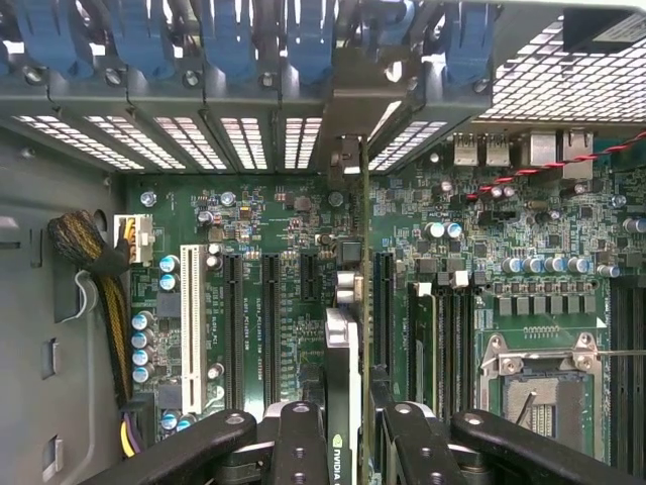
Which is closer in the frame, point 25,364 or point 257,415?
point 25,364

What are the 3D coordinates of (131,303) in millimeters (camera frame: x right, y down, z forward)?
(-102, 30, 213)

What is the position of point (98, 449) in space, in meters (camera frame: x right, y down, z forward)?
(-0.109, 0.098, 0.191)

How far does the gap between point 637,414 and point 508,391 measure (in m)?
0.085

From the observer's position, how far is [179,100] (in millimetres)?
109

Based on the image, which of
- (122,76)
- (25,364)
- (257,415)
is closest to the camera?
(122,76)

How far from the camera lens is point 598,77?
0.146 metres

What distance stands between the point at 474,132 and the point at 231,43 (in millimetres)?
154

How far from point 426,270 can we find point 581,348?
10.8 centimetres

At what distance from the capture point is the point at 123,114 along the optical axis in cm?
11.9

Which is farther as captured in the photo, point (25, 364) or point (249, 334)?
point (249, 334)

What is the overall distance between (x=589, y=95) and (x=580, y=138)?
1.87 inches

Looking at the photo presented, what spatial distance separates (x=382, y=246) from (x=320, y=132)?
10.0 centimetres

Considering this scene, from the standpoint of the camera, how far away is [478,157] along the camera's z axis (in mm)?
220

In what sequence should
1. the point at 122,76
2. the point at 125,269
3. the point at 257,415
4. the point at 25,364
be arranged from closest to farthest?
the point at 122,76
the point at 25,364
the point at 125,269
the point at 257,415

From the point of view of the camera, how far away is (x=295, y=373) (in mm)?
221

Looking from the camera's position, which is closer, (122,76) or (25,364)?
(122,76)

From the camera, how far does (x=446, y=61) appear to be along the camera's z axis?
0.105 meters

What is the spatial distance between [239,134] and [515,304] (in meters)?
0.181

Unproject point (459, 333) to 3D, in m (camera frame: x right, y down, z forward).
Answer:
(0.079, 0.050, 0.227)

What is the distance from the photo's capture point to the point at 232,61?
0.328 feet

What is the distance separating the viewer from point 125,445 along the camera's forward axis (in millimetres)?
182

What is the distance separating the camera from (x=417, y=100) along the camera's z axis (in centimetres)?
11.7
